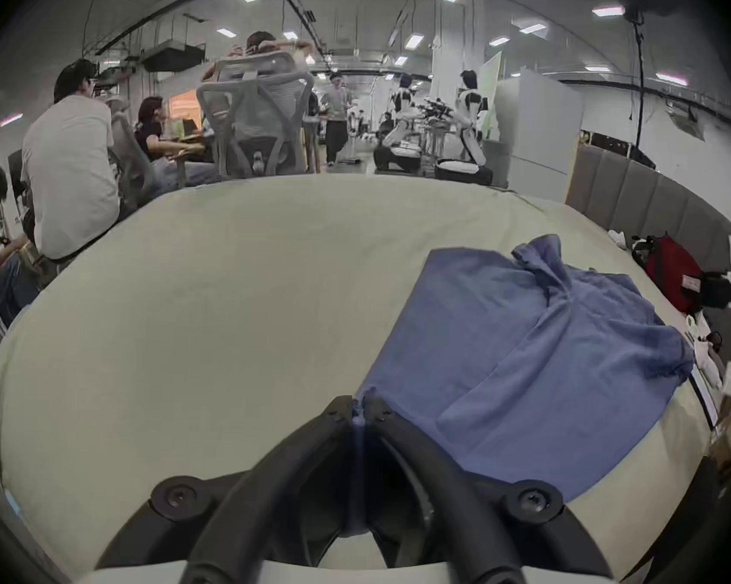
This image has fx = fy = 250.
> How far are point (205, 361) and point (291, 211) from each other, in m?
Looks like 0.426 m.
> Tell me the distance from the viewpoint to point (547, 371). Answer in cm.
About 21.2 cm from the camera.
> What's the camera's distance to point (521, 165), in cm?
Approximately 246.9 cm.
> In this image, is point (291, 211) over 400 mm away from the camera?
yep
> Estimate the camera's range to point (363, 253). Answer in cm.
That's 38.8 cm.
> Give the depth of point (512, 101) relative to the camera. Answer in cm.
It's 217.2 cm away.
